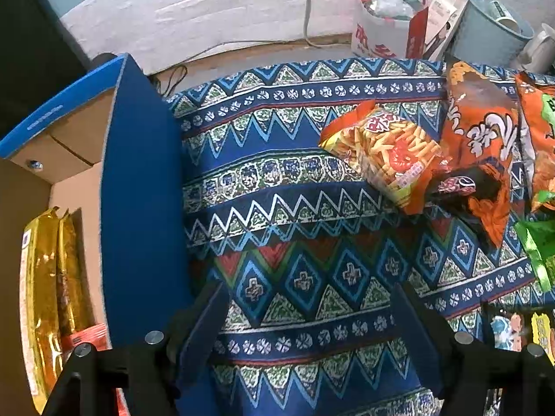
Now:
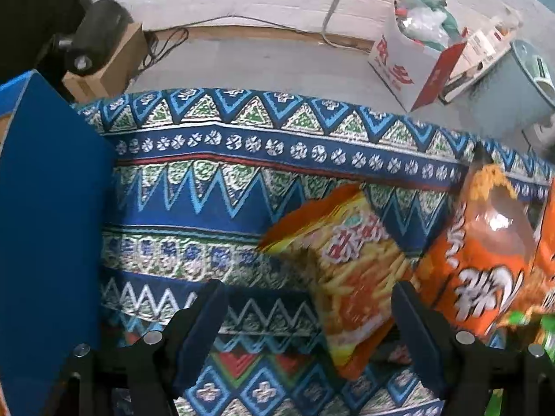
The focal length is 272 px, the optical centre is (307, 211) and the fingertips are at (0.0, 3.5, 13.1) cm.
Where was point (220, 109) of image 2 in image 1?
[262, 78]
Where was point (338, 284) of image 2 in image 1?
[381, 143]
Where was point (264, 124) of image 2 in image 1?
[296, 80]
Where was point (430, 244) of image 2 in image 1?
[441, 133]
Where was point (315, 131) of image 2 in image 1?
[333, 77]
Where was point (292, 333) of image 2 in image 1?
[360, 214]
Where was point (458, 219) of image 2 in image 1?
[451, 105]
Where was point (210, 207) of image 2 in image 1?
[275, 136]
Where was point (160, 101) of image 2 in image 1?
[211, 86]
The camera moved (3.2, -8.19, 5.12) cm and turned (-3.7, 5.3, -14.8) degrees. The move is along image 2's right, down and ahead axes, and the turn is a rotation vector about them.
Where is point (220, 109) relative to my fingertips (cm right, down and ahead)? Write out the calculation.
Match in image 1: (262, 78)
Lens distortion: too large to triangulate
Depth ≈ 17.4 cm
Right of the camera ≈ -6.1 cm
Down from the camera ≈ -7.2 cm
From the fingertips = (right, down, depth) − fingertips = (-6.1, -7.2, 17.4) − (0.0, 3.5, 13.1) = (-6.1, -10.7, 4.3) cm
Between the fingers? no
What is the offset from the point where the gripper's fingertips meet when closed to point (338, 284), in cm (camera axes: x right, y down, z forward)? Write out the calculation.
Match in image 1: (381, 143)
Lens distortion: small
With the camera's turn undone = (381, 143) rotated by (3.7, -5.3, 14.8) degrees = (373, 144)
Disparity in y = 144 − 284 = -140 px
Pixels from centre = 144 − 211 = -67 px
Depth = (focal length × move down − pixels from centre × move ahead) / disparity = (272 × (-8.19) − (-67) × 5.12) / (-140) = (-2227.68 − (-343.04)) / (-140) = -1884.64 / (-140) = 13.5 cm
Right of the camera = (x − centre x) × depth / focal length = (338 − 307) × 13.5 / 272 = 1.5 cm
Down from the camera = (y − centre y) × depth / focal length = (284 − 211) × 13.5 / 272 = 3.6 cm
From the fingertips = (right, down, depth) − fingertips = (1.5, 3.6, 13.5) − (0.0, 3.5, 13.1) = (1.5, 0.1, 0.4) cm
Between the fingers? yes
